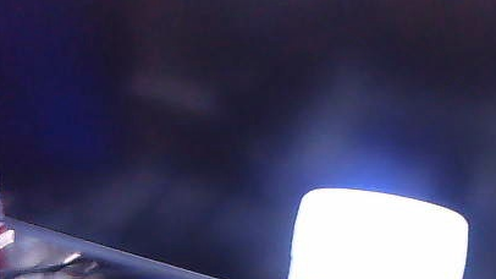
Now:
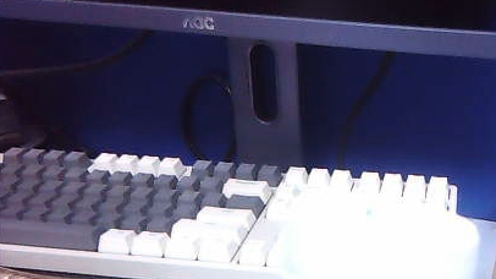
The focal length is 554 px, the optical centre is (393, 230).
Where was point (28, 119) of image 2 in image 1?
[106, 274]
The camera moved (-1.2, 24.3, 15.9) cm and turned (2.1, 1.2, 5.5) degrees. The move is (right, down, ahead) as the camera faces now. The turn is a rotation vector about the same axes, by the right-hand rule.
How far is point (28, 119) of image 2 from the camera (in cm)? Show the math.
Match in image 1: (106, 274)
Lens distortion: small
Corrected for the turn = (106, 274) rotated by (-2.1, -1.2, -5.5) degrees = (96, 323)
Disparity in y = 323 − 119 = 204 px
Pixels from centre = 323 − 230 = 93 px
Depth = (focal length × move down − pixels from centre × move ahead) / disparity = (554 × 24.3 − 93 × 15.9) / 204 = (13462.2 − 1478.7) / 204 = 11983.5 / 204 = 58.7 cm
